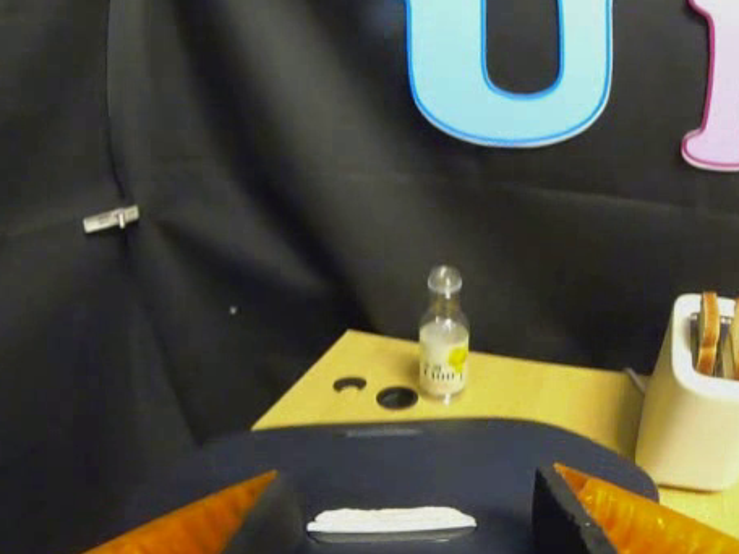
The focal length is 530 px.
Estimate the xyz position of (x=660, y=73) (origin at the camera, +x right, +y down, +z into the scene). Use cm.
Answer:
(38.3, -30.7, 56.1)

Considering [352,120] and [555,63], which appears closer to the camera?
[555,63]

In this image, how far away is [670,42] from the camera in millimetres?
539

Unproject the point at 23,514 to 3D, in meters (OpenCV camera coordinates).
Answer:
(-0.625, 0.481, 0.675)

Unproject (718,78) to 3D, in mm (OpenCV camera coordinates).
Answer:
(462, -300, 530)

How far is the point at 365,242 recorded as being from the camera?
0.803 metres

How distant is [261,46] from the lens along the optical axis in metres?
0.736

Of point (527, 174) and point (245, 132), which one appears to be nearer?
point (527, 174)

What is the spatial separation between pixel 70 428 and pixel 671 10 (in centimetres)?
122.5

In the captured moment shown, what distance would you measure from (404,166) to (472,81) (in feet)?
0.564

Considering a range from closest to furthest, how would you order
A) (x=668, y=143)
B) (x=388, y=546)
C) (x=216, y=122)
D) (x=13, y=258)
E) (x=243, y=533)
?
(x=243, y=533) → (x=388, y=546) → (x=668, y=143) → (x=13, y=258) → (x=216, y=122)

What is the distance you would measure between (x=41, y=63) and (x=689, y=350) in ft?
3.270

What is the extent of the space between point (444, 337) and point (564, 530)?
1.657 ft

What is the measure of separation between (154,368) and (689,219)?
0.993 meters

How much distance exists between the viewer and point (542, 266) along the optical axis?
71.5 cm

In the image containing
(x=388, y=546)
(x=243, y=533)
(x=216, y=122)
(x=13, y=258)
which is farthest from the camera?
(x=216, y=122)

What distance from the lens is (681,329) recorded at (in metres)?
0.473

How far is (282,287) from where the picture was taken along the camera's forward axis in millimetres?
894

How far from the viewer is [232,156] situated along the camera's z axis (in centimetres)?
84.3

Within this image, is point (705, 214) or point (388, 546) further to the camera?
point (705, 214)

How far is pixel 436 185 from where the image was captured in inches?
28.90

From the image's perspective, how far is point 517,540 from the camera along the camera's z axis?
136 mm

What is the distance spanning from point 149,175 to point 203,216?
0.140m
